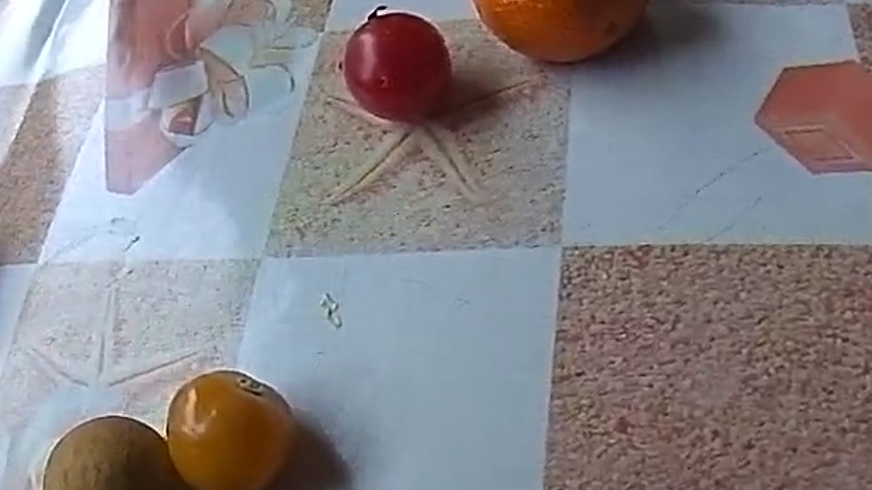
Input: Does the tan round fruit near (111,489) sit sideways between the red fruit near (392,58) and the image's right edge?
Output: no
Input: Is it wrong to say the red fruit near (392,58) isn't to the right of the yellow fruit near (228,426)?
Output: yes
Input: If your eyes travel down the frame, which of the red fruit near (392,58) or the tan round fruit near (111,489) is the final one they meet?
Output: the tan round fruit
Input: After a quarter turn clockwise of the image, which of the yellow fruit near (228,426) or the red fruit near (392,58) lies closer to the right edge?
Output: the red fruit
